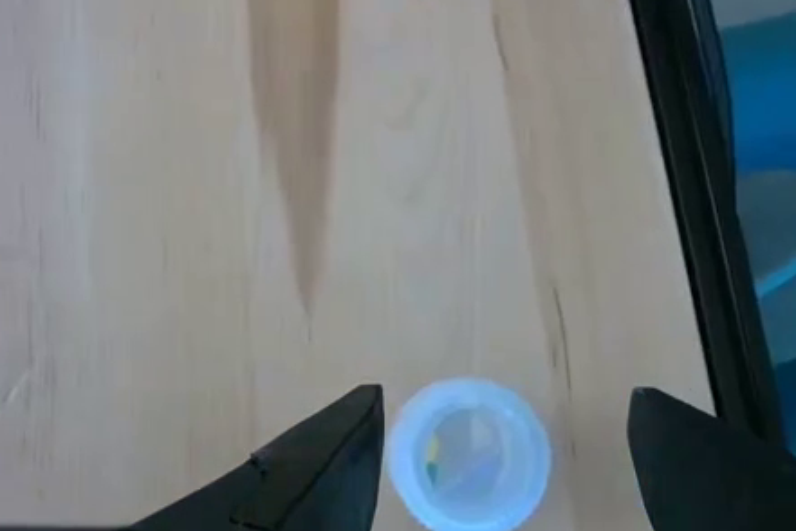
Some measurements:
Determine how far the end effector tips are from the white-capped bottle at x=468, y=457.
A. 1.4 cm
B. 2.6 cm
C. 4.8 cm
A. 1.4 cm
